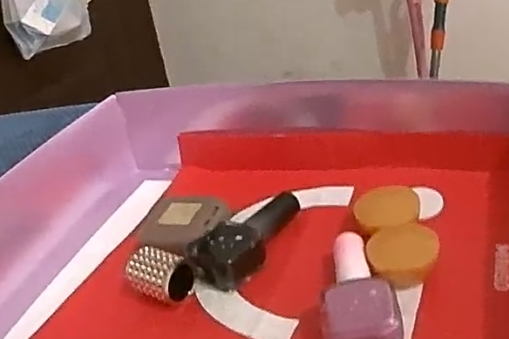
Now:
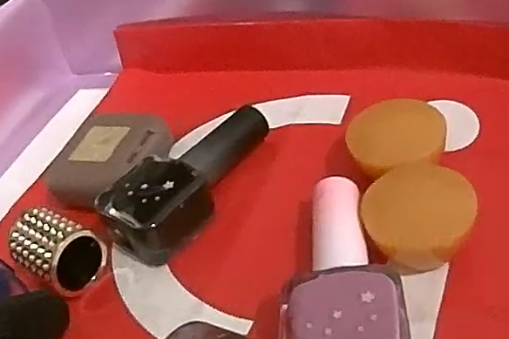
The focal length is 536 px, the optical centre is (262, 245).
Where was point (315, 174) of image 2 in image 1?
[333, 235]
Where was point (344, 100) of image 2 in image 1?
[350, 189]
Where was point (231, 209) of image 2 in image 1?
[277, 258]
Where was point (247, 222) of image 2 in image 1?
[288, 265]
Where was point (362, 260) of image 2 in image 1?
[368, 275]
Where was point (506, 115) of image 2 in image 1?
[462, 193]
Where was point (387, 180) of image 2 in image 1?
[382, 234]
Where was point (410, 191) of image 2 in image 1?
[397, 240]
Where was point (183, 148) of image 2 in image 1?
[243, 217]
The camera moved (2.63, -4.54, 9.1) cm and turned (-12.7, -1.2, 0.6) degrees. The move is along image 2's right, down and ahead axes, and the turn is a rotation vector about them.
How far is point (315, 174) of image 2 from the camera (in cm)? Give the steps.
Same point in image 1: (333, 235)
Lens distortion: small
Corrected for the turn = (333, 235) rotated by (12.7, 1.2, -0.6) degrees = (346, 113)
Parallax in y = 113 - 174 = -61 px
Pixels from centre = 113 - 245 = -132 px
Depth = (focal length · move down - pixels from centre · move ahead) / parallax = (536 · (-4.54) - (-132) · 9.1) / (-61) = (-2433.44 - (-1201.2)) / (-61) = -1232.24 / (-61) = 20.2 cm
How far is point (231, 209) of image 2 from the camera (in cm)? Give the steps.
Same point in image 1: (277, 258)
Lens distortion: small
Corrected for the turn = (277, 258) rotated by (12.7, 1.2, -0.6) degrees = (288, 138)
Parallax in y = 138 - 209 = -71 px
Pixels from centre = 138 - 245 = -107 px
Depth = (focal length · move down - pixels from centre · move ahead) / parallax = (536 · (-4.54) - (-107) · 9.1) / (-71) = (-2433.44 - (-973.7)) / (-71) = -1459.74 / (-71) = 20.6 cm
